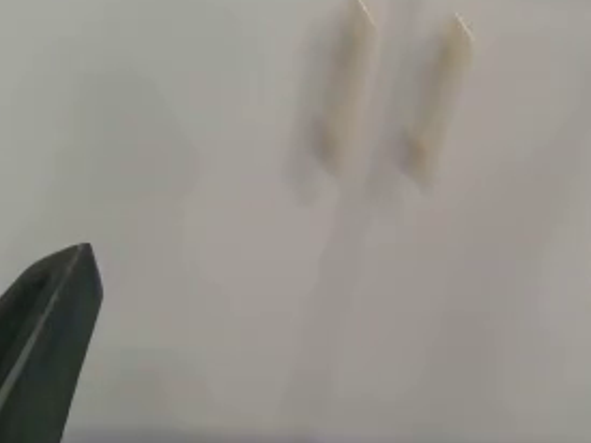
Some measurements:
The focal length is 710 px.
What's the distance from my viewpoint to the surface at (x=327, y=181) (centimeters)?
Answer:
About 65.8 centimeters.
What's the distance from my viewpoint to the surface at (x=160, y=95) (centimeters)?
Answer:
About 59.5 centimeters.
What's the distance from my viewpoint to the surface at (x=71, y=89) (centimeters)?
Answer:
About 58.6 centimeters.
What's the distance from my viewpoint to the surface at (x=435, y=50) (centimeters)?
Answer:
About 58.9 centimeters.
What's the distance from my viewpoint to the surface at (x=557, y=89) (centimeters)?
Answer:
About 62.1 centimeters.
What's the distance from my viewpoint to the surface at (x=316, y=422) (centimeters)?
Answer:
About 87.1 centimeters.
